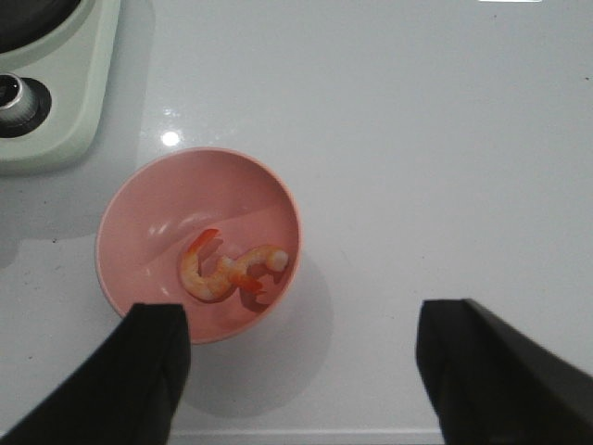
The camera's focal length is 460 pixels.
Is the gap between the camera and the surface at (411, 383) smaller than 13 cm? Nope.
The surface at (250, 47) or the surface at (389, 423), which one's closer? The surface at (389, 423).
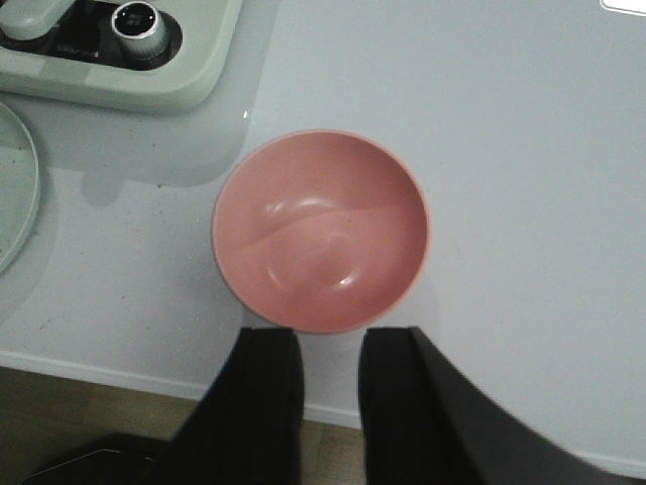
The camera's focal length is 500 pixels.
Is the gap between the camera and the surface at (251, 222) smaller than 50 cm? Yep.
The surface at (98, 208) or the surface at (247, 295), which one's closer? The surface at (247, 295).
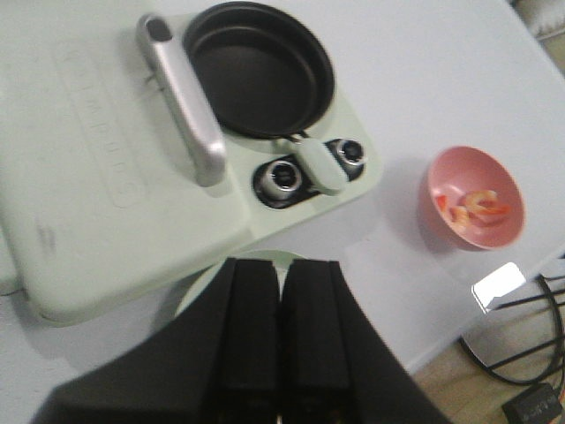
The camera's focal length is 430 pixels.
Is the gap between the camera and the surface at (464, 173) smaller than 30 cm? Nope.
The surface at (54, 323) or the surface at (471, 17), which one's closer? The surface at (54, 323).
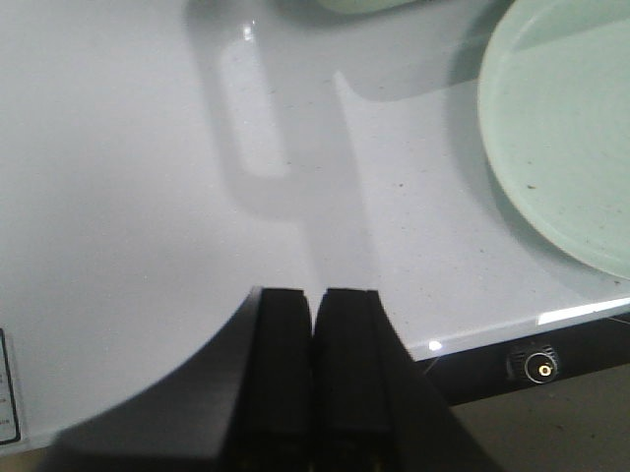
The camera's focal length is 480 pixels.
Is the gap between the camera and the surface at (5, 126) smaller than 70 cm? Yep.
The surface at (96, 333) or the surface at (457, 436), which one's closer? The surface at (457, 436).
